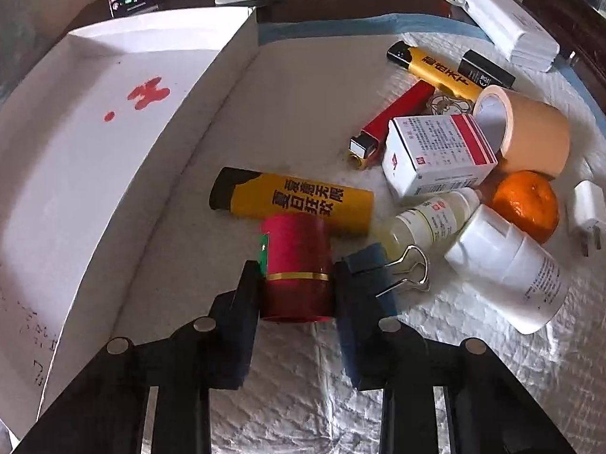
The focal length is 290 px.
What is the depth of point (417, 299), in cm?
12.0
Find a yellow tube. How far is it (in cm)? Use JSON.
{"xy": [294, 201], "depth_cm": 13.3}
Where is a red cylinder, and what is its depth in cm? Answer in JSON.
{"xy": [297, 267], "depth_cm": 10.3}
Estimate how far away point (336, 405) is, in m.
0.100
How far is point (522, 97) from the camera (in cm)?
11.5
